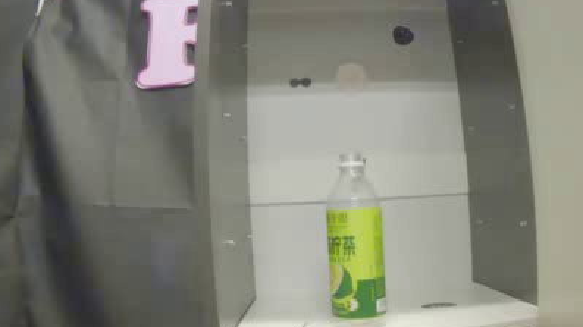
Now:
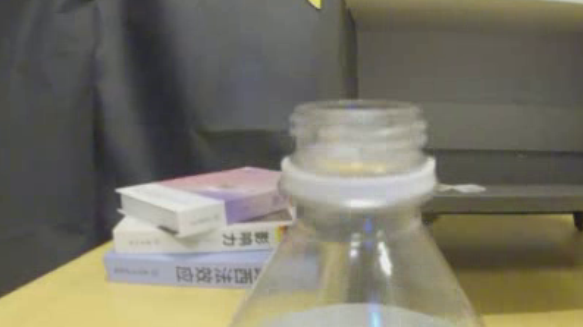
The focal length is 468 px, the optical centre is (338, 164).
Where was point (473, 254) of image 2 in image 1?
out of view
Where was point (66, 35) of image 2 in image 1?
out of view
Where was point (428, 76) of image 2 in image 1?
out of view
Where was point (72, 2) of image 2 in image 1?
out of view
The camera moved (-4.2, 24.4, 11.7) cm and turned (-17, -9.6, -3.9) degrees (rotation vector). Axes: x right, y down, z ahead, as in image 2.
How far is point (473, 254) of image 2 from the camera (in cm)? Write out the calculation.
In image 1: out of view, so can't triangulate
Depth by eye ≈ 58.7 cm
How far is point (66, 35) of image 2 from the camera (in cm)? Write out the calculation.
In image 1: out of view, so can't triangulate
Depth by eye ≈ 90.6 cm
